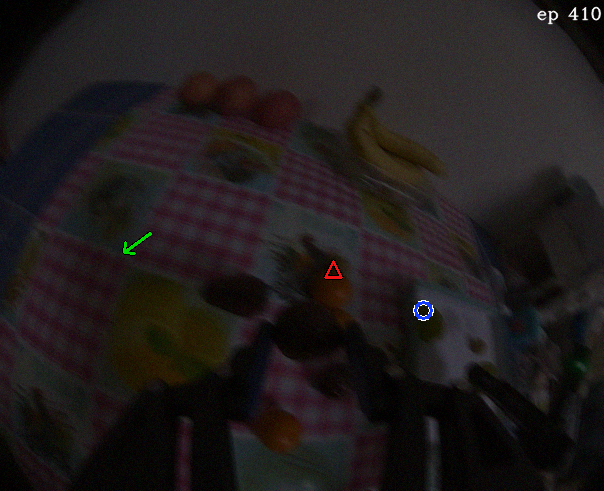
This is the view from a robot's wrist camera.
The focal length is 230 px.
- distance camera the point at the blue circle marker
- 0.256 meters
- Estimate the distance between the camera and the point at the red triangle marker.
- 0.246 meters
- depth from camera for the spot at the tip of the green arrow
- 0.176 meters
